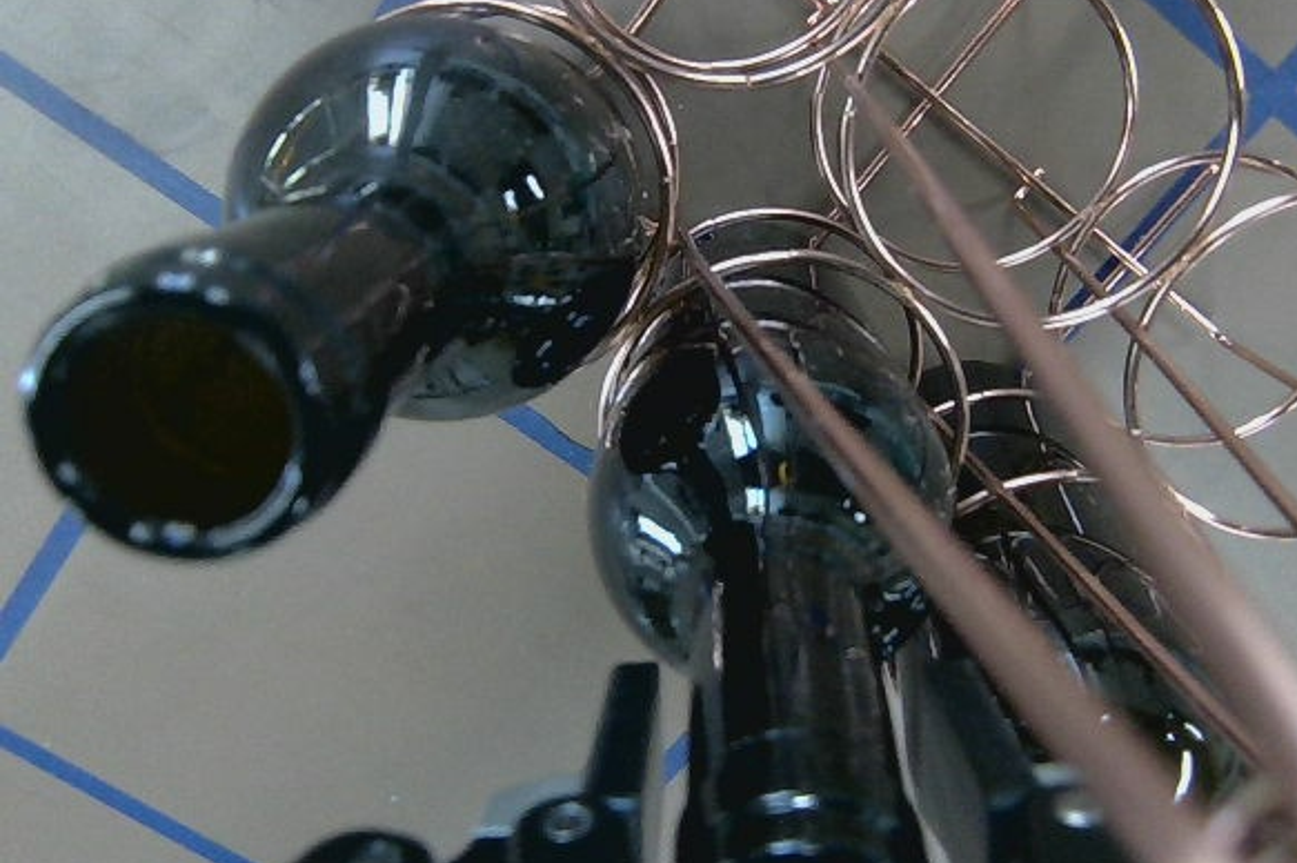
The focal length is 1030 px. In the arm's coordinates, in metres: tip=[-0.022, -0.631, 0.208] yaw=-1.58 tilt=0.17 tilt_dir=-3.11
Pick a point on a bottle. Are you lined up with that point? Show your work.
Bottle: pixel (428, 252)
Where the gripper would land: (746, 357)
Offset right in the picture ~ -0.052 m
Offset up in the picture ~ 0.074 m
Picture right, in the arm's axes = (cos(yaw), sin(yaw)) = (cos(-1.58), sin(-1.58)) = (-0.009, -1.000)
Picture up, in the arm's axes = (-sin(yaw), cos(yaw)) = (1.000, -0.009)
Move = offset right * picture right + offset up * picture up = -0.052 * (-0.009, -1.000) + 0.074 * (1.000, -0.009) = (0.074, 0.051) m
New position = tip + move = (-0.022, -0.631) + (0.074, 0.051) = (0.052, -0.580) m
Distance to move = sqrt(0.074**2 + 0.051**2) = 0.090 m
Lined up (within 0.02 m)? 0.090 >= 0.02, so no
